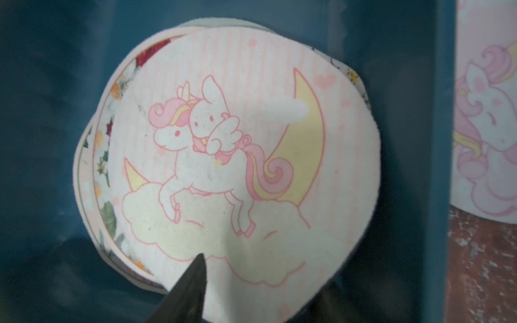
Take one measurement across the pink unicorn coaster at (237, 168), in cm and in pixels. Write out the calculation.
Actual size ≈ 20.6 cm
Edges: (98, 105), (362, 234)
Apparent size = √((362 − 98)² + (234 − 105)²) = 294 px
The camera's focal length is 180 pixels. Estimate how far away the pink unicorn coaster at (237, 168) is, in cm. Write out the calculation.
Distance = focal length × actual size ÷ apparent size = 180 × 20.6 ÷ 294 = 12.6 cm
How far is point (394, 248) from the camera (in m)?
0.078
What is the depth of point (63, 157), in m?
0.150
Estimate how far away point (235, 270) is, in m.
0.111
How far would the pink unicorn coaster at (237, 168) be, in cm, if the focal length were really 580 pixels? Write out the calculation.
Distance = focal length × actual size ÷ apparent size = 580 × 20.6 ÷ 294 = 40.6 cm
